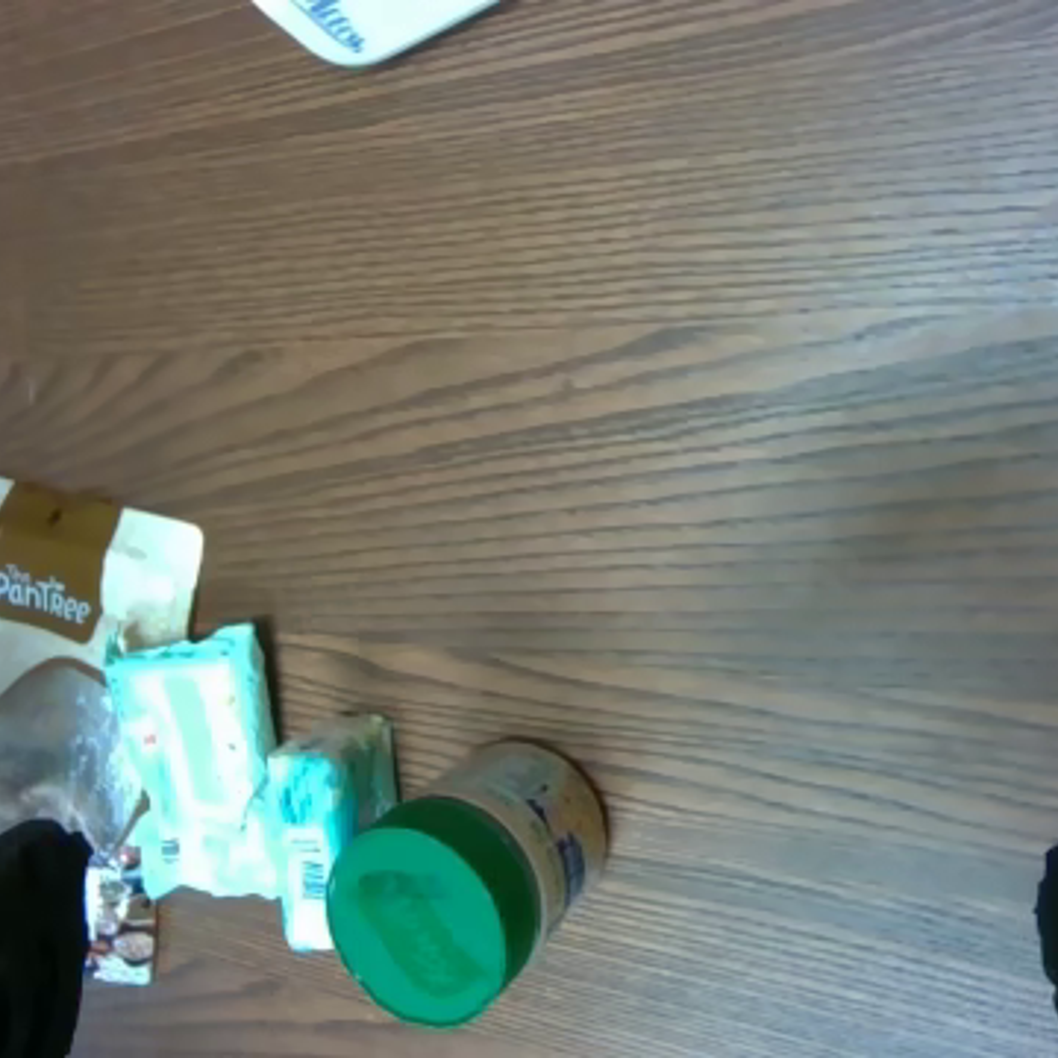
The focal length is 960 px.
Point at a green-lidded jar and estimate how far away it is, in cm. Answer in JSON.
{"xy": [459, 880], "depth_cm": 28.5}
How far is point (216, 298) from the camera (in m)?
0.397
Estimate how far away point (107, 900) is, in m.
0.442
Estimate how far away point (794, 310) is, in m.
0.307
